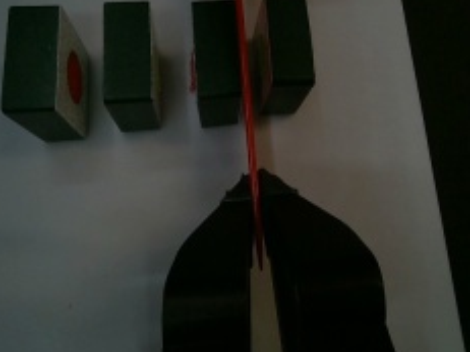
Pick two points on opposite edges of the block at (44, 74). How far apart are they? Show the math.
Real size ≈ 3.5 cm
Edges: (5, 74), (88, 74)
Size in pixels = 88 - 5 = 83 px
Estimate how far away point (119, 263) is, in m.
0.137
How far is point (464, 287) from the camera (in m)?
0.148
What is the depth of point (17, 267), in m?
0.133
